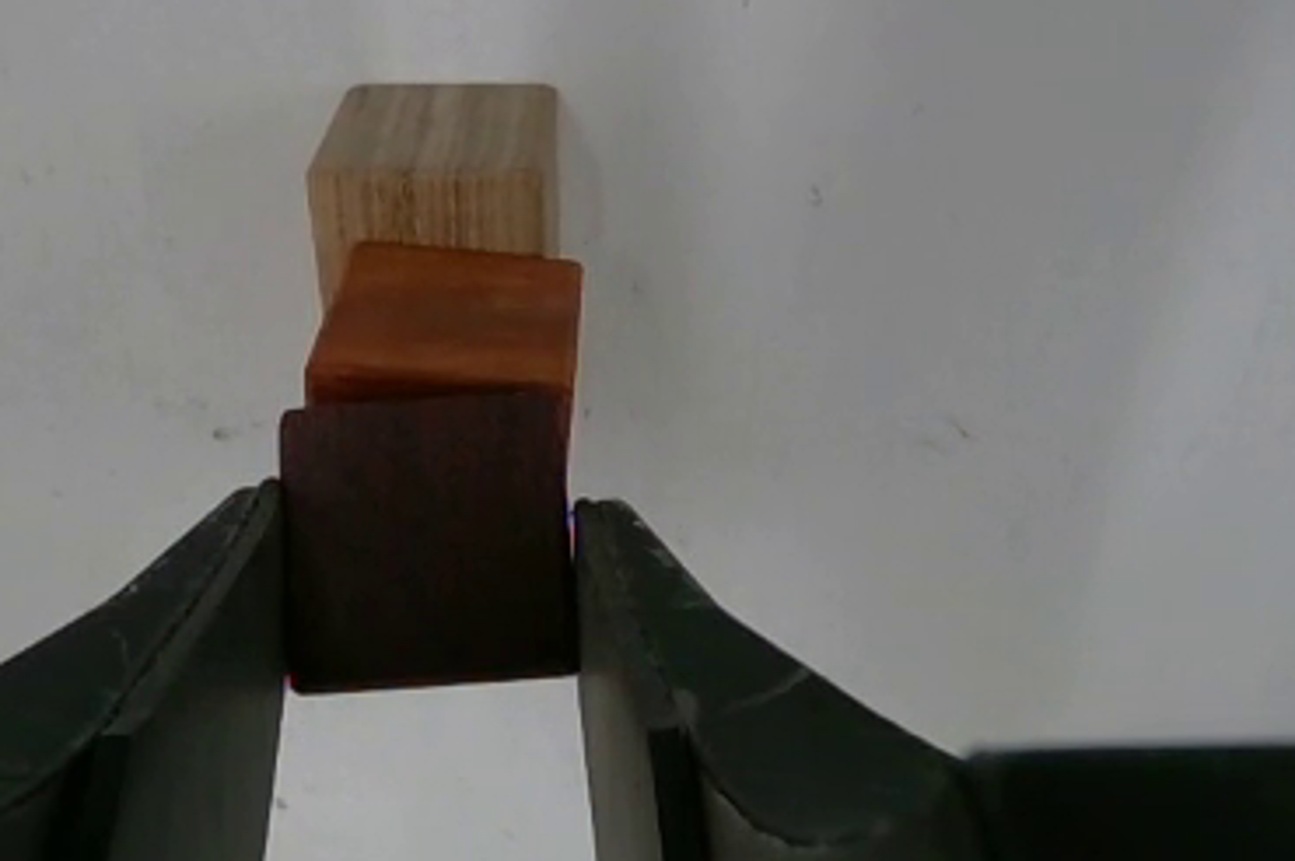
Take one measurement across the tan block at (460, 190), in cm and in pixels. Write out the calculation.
Real span ≈ 3.1 cm
Edge pixels: (309, 195), (554, 187)
Apparent span = √((554 - 309)² + (195 - 187)²) = 245 px
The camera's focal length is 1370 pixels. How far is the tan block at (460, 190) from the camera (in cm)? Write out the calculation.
Depth = focal length × real span / apparent span = 1370 × 3.1 / 245 = 17.3 cm
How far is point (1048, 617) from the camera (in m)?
0.235
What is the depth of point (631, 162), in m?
0.196
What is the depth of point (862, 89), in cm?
18.7
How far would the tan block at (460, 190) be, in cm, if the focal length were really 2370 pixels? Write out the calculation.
Depth = focal length × real span / apparent span = 2370 × 3.1 / 245 = 30.0 cm
